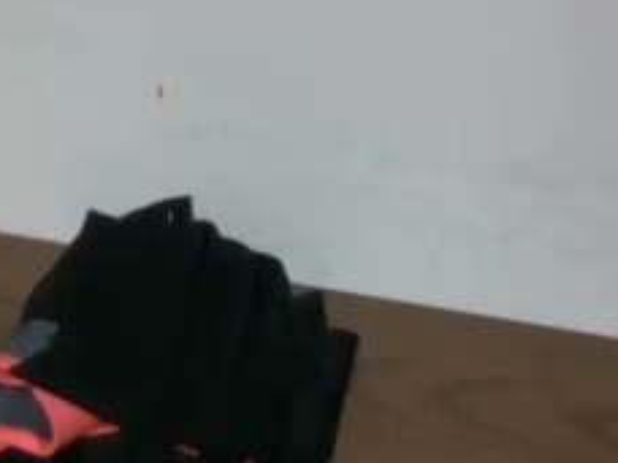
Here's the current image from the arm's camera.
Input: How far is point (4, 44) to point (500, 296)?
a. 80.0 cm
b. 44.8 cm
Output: b. 44.8 cm
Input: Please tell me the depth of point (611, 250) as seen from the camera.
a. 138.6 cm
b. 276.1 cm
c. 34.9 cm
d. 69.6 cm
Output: d. 69.6 cm
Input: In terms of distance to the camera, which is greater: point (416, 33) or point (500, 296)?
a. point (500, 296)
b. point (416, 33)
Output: a. point (500, 296)
